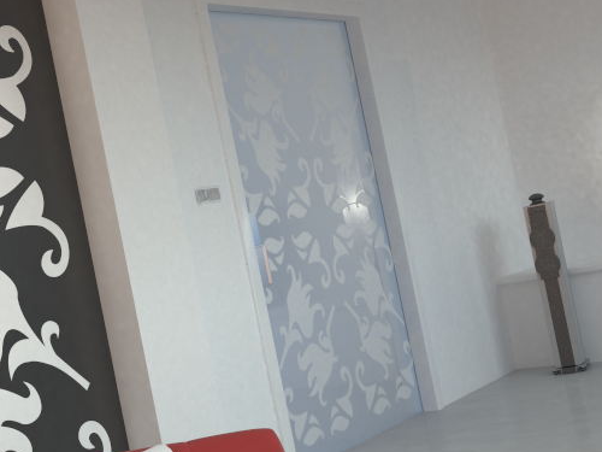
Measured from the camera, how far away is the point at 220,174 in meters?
5.33

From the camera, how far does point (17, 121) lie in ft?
14.3

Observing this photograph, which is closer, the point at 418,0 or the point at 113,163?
the point at 113,163

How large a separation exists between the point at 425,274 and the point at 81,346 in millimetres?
2876

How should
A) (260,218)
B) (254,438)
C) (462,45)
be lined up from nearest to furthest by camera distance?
(254,438) < (260,218) < (462,45)

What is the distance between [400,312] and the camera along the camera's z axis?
6610 millimetres

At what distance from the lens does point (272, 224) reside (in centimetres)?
574

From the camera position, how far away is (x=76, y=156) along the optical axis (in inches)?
179

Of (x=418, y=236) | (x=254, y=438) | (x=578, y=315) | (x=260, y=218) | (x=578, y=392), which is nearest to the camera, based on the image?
(x=254, y=438)

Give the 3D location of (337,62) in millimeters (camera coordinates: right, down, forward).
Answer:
(224, -1000, 6514)

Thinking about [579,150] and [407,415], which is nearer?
[407,415]

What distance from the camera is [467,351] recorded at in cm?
701

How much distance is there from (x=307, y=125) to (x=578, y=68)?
251cm

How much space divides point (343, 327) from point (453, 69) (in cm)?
234

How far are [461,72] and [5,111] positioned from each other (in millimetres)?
4086

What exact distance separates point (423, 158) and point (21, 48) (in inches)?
127

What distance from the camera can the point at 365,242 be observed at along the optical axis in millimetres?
6429

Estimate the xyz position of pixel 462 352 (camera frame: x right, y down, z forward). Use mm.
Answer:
(1052, 822, 6963)

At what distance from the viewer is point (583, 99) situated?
765 centimetres

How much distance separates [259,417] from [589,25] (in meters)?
3.99

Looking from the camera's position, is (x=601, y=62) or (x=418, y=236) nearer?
(x=418, y=236)

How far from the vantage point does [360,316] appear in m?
6.26

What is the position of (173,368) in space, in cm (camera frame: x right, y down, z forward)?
(-54, 61, 456)
